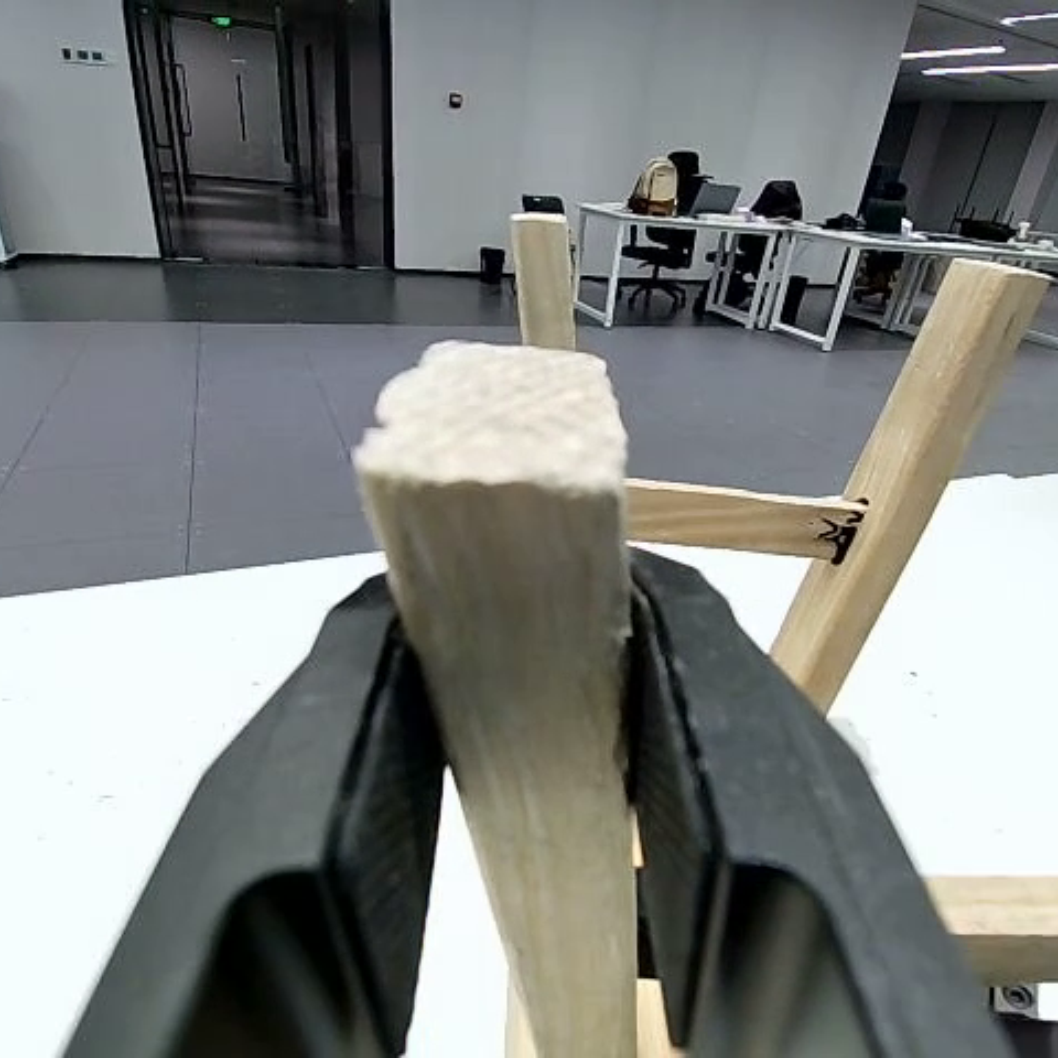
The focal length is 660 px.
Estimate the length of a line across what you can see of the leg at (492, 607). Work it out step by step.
True size ≈ 8.4 cm
Endpoints: (488, 344), (498, 932)
Apparent size = √((498 − 488)² + (932 − 344)²) = 588 px
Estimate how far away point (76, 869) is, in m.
0.253
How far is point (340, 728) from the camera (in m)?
0.061
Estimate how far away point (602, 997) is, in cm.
10.6
